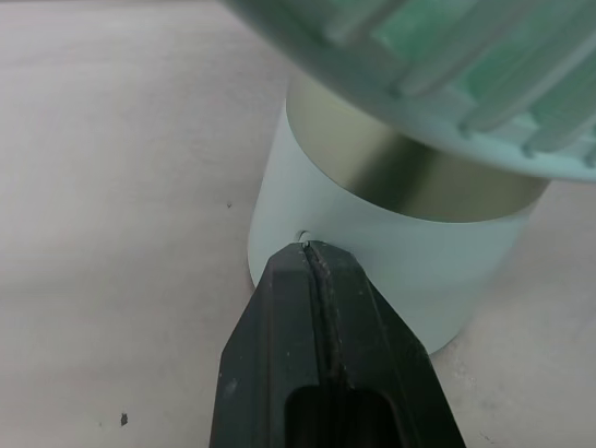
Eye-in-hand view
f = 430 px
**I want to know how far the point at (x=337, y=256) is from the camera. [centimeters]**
Its depth is about 9.0 centimeters.

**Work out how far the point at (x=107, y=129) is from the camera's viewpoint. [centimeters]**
The camera is 18.6 centimeters from the point at (x=107, y=129).

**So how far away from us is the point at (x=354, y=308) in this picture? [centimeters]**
Approximately 7.1 centimeters.

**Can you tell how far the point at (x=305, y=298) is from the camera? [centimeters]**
The point at (x=305, y=298) sits about 7.3 centimeters away.

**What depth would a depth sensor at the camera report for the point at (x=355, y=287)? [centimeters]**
It's roughly 7.8 centimeters from the lens.

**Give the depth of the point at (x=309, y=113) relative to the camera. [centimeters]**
Around 9.1 centimeters.

